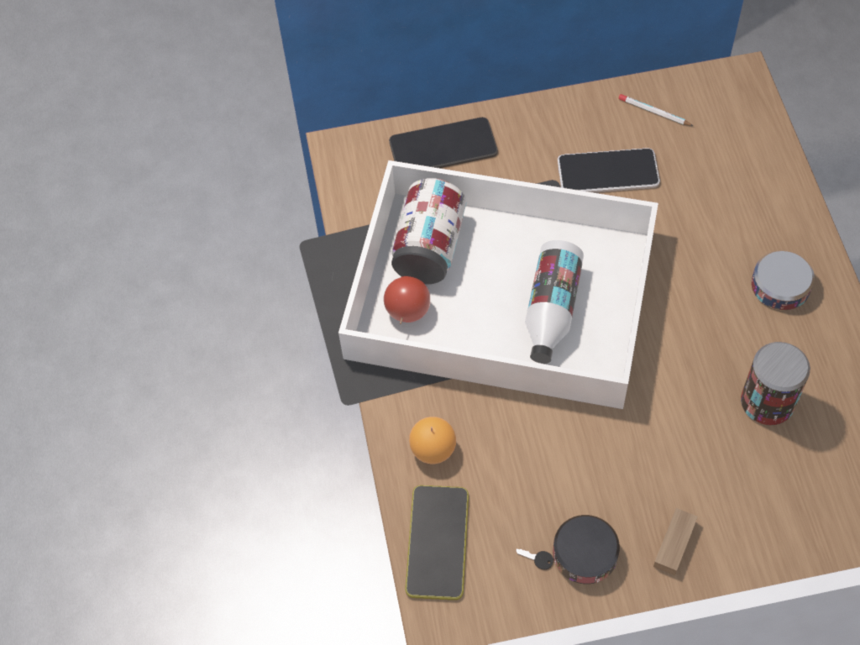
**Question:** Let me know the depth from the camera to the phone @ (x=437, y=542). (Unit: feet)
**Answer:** 5.9 ft

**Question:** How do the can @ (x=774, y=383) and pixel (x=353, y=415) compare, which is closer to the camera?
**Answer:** the can @ (x=774, y=383)

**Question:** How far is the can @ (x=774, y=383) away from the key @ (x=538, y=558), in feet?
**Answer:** 1.3 ft

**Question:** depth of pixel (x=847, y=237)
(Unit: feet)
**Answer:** 9.4 ft

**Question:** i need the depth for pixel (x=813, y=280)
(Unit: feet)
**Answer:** 6.4 ft

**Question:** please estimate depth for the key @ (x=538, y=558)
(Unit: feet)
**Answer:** 5.9 ft

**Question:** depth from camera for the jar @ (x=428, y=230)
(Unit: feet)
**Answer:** 6.4 ft

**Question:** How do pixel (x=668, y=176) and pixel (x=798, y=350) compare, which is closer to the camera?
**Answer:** pixel (x=798, y=350)

